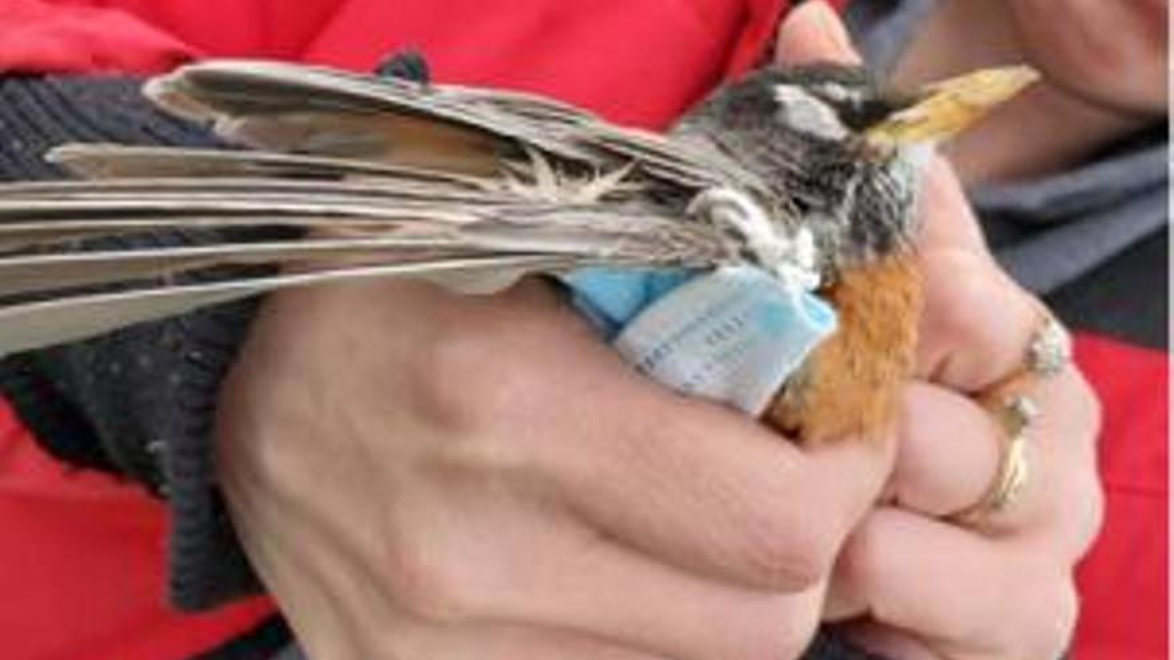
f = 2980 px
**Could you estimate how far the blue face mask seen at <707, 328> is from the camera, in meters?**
0.430m

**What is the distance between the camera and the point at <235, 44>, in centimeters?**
62.5cm

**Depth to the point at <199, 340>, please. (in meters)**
0.468m

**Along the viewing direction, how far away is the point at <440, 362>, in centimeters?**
45.9cm

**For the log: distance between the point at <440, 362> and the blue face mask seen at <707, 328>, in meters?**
0.049m

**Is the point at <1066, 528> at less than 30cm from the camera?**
No

